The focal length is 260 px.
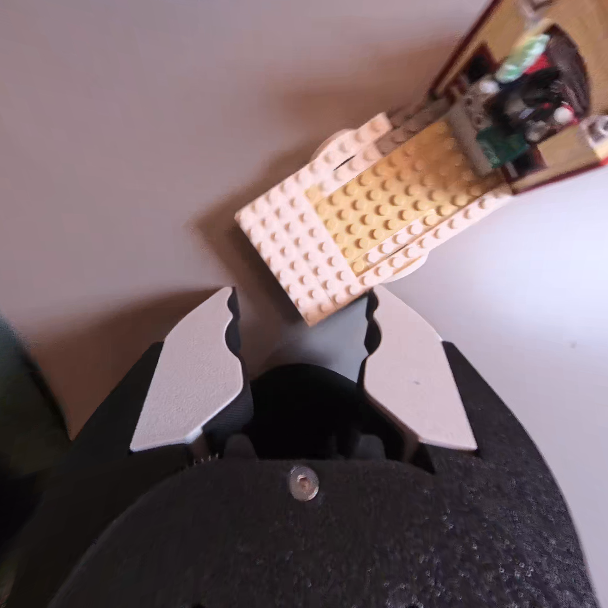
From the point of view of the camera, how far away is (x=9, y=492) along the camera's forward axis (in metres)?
0.142

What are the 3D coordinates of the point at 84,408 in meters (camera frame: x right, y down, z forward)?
(-0.135, 0.064, 0.157)

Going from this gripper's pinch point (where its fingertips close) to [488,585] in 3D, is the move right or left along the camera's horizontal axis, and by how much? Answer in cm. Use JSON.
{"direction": "right", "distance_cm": 2.8}

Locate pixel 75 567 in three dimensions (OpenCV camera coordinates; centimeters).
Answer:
(-3.8, 4.3, 4.2)

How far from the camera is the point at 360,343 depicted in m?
0.151

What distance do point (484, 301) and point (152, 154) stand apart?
0.661 ft

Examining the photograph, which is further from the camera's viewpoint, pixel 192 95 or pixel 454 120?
pixel 192 95

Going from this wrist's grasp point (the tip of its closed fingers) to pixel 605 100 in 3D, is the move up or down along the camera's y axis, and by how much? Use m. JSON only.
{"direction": "up", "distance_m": 0.049}

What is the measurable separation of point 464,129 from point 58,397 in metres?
0.260

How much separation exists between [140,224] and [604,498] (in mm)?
332

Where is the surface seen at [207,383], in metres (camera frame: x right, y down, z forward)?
(-0.028, 0.023, 0.075)

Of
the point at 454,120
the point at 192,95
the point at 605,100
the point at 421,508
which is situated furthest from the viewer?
the point at 192,95

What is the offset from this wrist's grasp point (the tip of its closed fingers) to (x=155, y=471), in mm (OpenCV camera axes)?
(-31, 44, -90)

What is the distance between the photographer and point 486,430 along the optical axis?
6.3 cm

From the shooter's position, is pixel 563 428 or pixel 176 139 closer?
pixel 176 139

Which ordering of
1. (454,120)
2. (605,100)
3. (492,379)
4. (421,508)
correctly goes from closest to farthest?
(421,508) → (605,100) → (454,120) → (492,379)

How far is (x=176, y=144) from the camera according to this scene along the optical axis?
136mm

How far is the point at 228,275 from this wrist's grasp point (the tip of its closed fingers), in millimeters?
44

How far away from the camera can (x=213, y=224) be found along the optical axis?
0.466ft

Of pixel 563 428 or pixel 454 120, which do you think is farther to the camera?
pixel 563 428

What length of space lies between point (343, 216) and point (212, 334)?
3.23 inches

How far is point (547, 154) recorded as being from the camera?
0.303 ft

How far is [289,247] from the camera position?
0.127m

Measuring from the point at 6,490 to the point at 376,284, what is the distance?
23.2cm

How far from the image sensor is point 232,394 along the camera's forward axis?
0.233ft

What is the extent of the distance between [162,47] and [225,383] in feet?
0.557

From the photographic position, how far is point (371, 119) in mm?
134
